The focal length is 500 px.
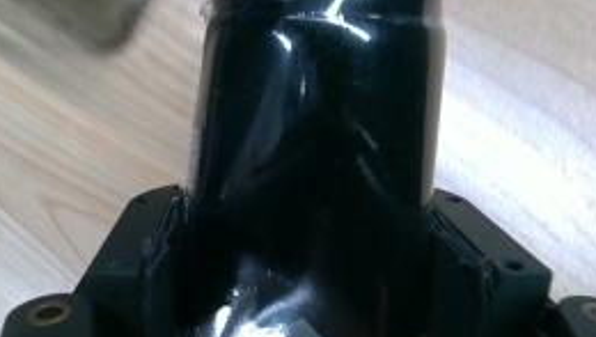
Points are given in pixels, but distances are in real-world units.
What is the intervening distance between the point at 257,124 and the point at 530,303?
46 millimetres

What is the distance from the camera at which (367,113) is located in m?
0.08

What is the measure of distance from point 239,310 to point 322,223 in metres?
0.02

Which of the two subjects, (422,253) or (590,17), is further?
(590,17)

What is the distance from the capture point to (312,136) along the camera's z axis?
75 mm

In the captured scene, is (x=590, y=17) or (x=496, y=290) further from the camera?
(x=590, y=17)

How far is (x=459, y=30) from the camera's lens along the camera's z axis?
175mm

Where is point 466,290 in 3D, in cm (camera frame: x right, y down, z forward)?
(2.4, 1.8, 7.4)

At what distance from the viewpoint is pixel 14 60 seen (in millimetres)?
182

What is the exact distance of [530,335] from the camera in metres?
0.07

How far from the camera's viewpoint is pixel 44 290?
0.18 m

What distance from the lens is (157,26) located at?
0.589 ft

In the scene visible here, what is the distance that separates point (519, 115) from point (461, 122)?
1.8cm

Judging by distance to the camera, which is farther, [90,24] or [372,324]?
[90,24]

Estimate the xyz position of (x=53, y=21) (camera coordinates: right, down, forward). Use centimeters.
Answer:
(-9.2, -5.5, 18.2)

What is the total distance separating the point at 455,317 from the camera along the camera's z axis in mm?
77

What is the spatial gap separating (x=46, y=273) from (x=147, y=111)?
7.2cm

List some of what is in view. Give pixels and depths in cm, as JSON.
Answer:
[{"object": "glossy black plastic-wrapped package", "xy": [317, 127], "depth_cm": 7.5}]
